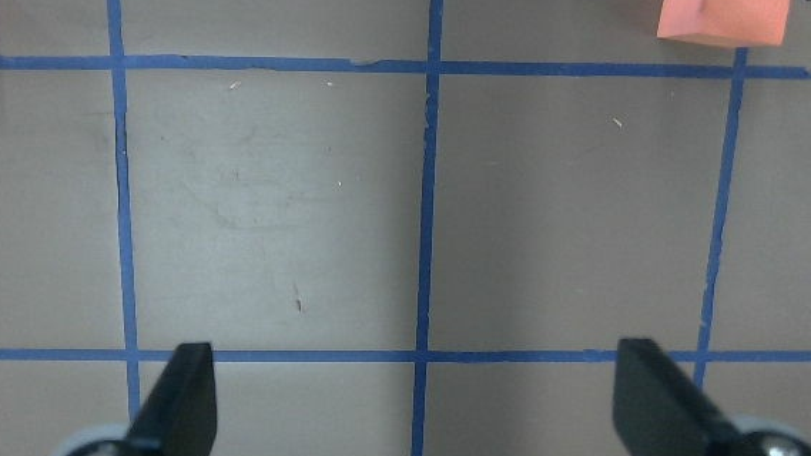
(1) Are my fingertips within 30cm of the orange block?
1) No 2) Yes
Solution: 1
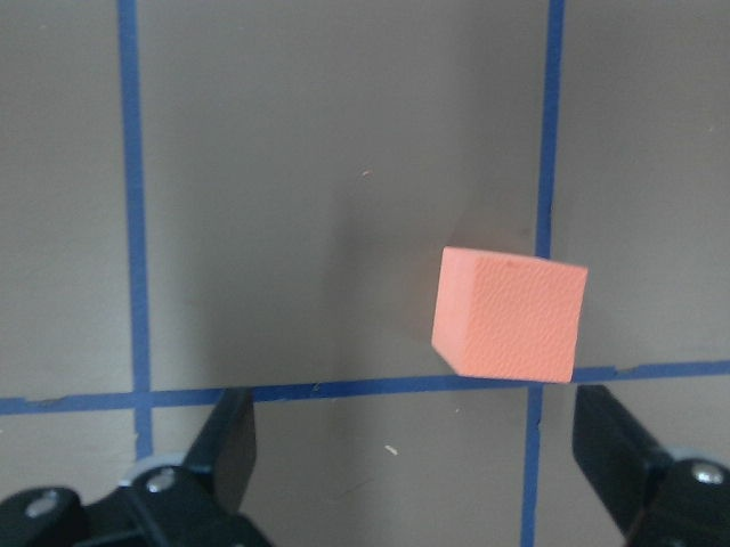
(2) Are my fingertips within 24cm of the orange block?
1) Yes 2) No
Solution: 1
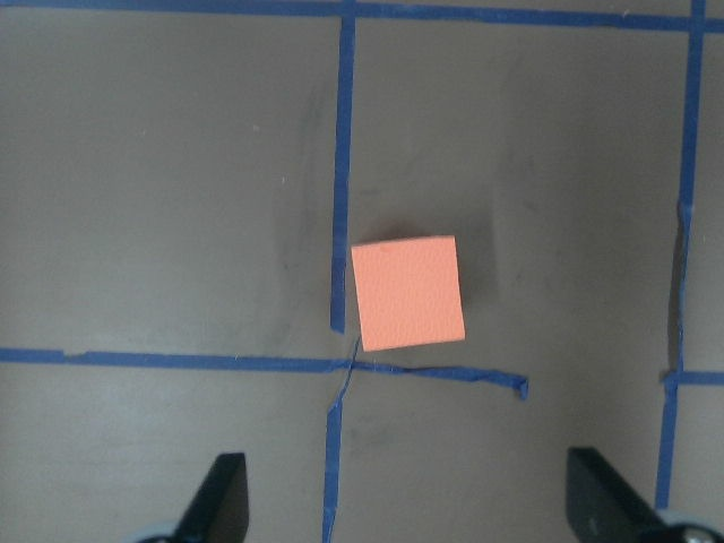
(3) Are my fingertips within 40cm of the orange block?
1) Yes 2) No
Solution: 1
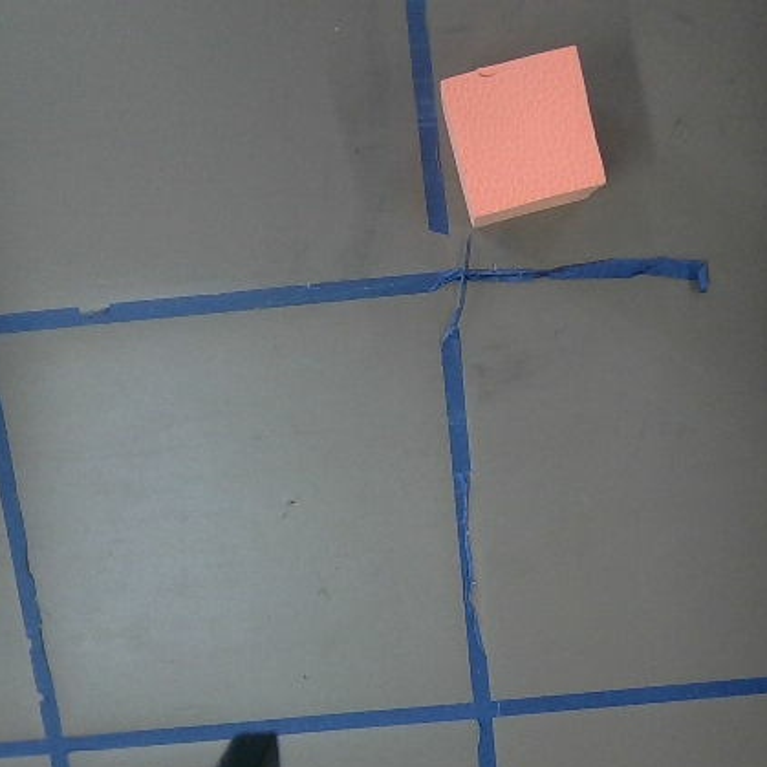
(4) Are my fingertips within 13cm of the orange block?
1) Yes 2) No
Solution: 2
